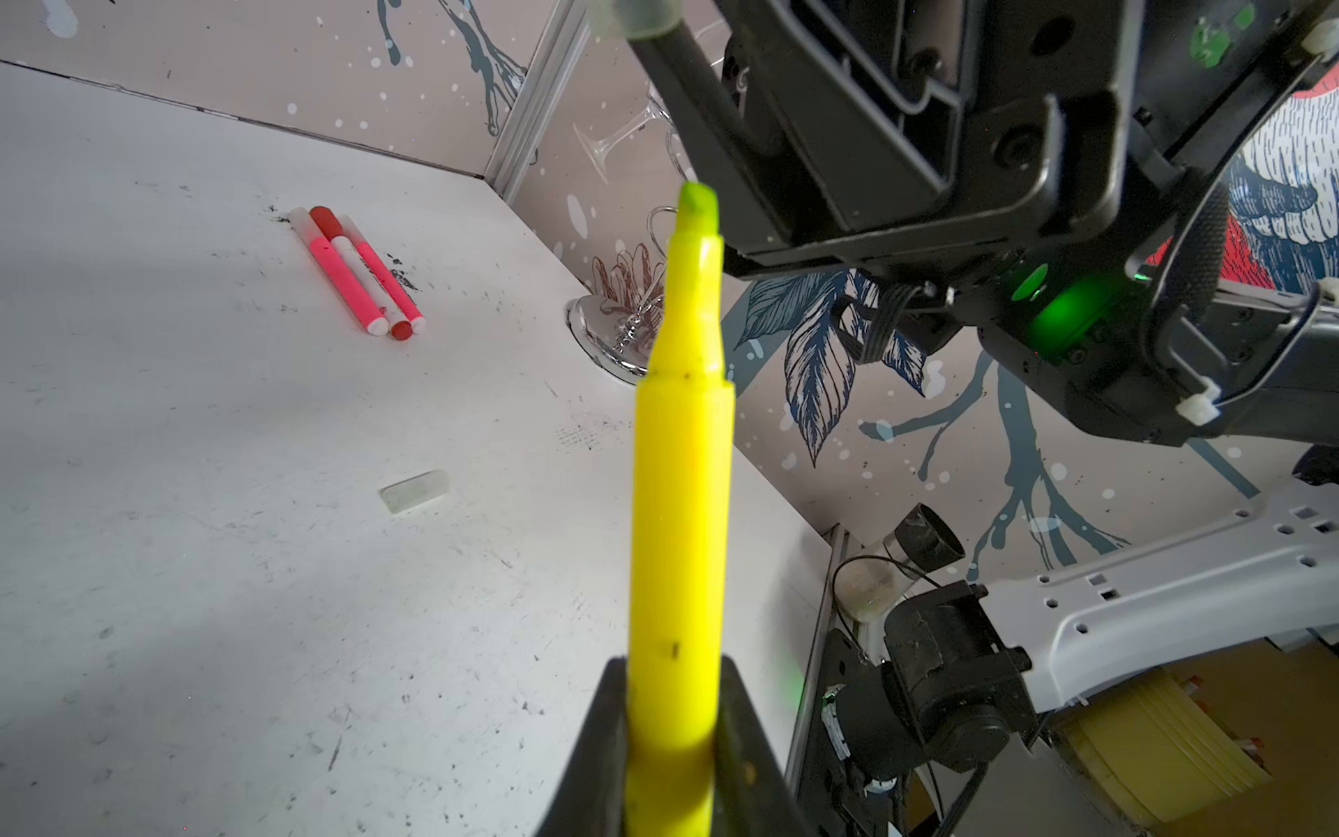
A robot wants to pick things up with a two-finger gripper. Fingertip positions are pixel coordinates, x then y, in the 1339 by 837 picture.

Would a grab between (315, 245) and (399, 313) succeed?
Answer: No

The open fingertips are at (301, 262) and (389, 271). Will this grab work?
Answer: Yes

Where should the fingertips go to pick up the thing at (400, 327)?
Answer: [[296, 271], [408, 287]]

